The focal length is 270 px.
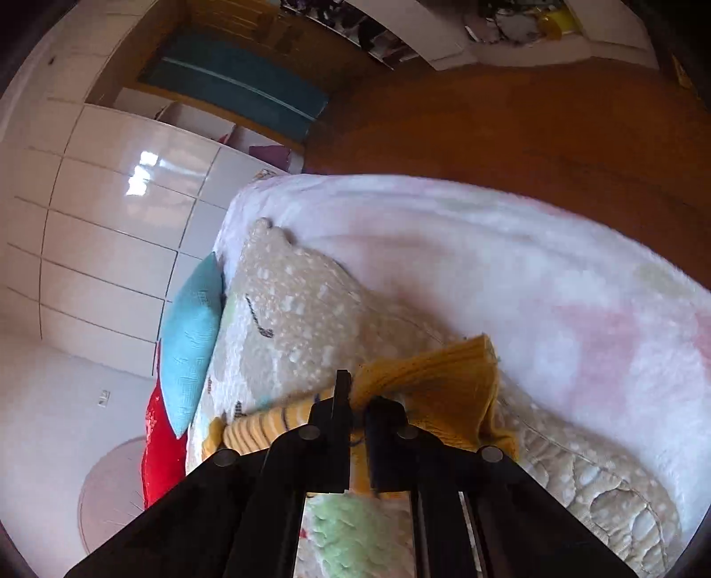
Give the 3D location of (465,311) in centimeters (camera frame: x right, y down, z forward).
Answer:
(5.6, 0.2, 12.7)

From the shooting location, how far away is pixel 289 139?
2.27 metres

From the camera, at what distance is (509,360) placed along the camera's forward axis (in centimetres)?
10.3

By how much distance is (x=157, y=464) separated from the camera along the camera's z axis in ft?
2.11

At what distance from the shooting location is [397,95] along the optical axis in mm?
1370

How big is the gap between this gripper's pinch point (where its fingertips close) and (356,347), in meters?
0.05

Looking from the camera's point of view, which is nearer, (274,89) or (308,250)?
(308,250)

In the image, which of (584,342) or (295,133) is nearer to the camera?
(584,342)

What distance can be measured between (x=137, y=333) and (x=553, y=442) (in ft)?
8.50

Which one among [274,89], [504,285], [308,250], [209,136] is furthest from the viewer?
[274,89]

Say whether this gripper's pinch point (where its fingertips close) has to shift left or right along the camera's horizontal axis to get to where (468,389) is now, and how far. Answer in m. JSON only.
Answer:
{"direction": "right", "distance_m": 0.048}

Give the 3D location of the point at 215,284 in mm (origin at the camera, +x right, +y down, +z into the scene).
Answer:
(-341, -54, 625)

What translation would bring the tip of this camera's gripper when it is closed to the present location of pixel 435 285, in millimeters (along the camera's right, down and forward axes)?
(45, -48, 16)

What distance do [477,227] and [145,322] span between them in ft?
8.07

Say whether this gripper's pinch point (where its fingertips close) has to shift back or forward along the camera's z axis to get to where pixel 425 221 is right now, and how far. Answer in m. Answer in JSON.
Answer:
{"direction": "forward", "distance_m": 0.034}

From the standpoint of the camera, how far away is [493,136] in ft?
2.58

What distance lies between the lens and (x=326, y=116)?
2.27m

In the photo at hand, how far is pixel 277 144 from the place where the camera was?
7.210 feet

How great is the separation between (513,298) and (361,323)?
0.325 feet

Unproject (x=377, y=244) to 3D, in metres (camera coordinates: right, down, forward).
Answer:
(0.019, -0.043, 0.189)

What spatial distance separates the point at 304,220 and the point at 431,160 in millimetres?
990

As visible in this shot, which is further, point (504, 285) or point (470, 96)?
point (470, 96)

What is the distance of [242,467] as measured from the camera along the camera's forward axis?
0.218 feet

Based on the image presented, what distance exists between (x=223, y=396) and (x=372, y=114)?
1896 millimetres

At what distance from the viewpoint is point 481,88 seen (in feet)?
2.74

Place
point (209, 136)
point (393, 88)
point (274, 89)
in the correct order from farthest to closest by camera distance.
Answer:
point (274, 89)
point (209, 136)
point (393, 88)

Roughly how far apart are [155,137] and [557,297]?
7.291 feet
